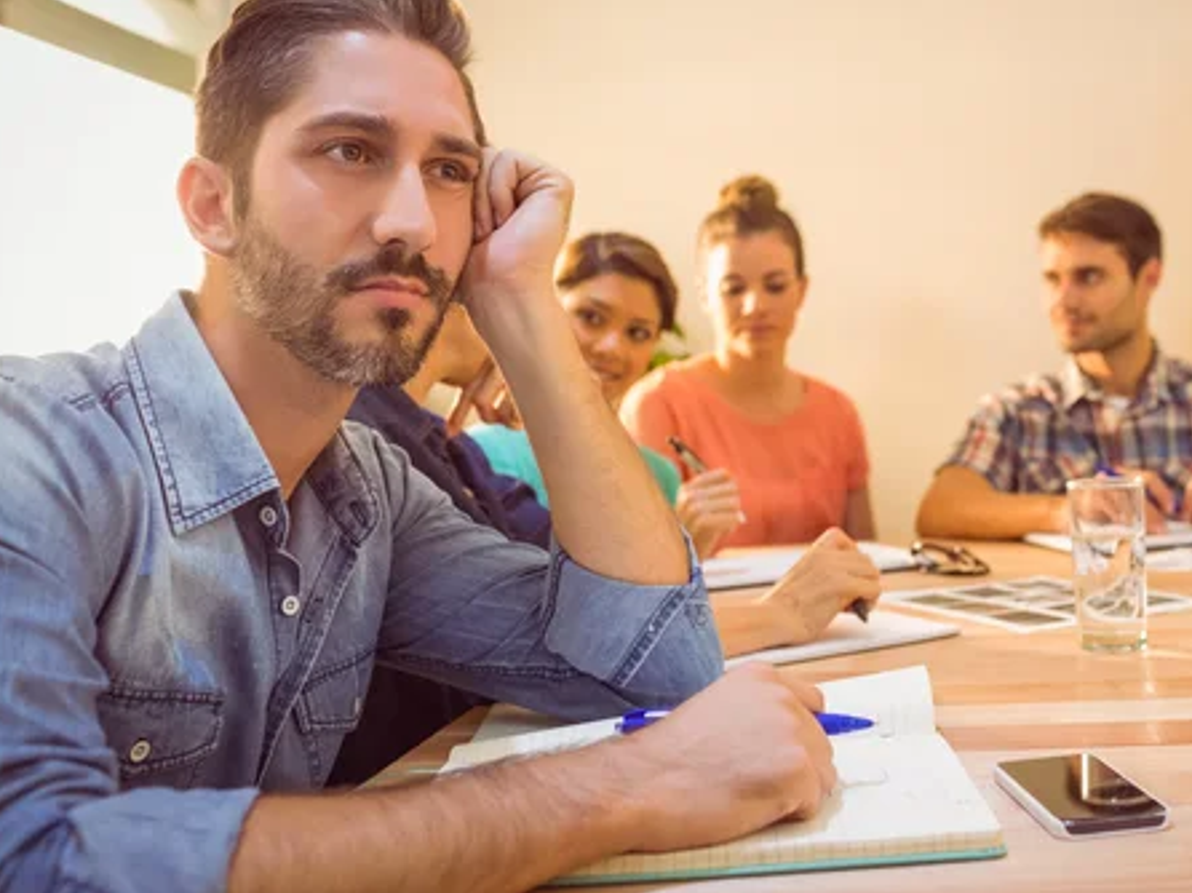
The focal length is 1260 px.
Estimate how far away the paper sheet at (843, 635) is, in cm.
132.4
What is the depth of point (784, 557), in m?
1.915
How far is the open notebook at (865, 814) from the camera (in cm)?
69.8
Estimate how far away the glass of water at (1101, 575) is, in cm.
125.9
